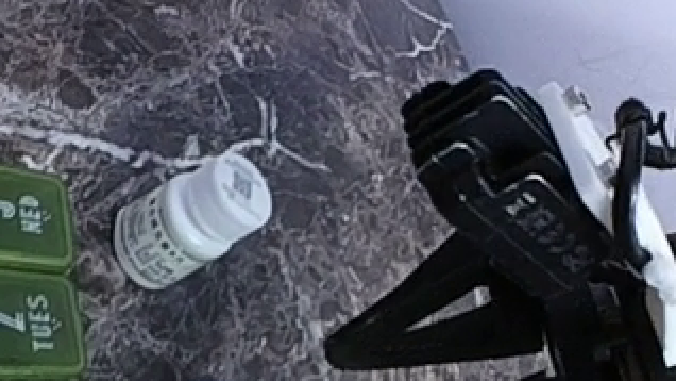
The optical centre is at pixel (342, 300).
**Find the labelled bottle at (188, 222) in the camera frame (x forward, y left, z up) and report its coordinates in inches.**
(8.6, 1.9, 0.9)

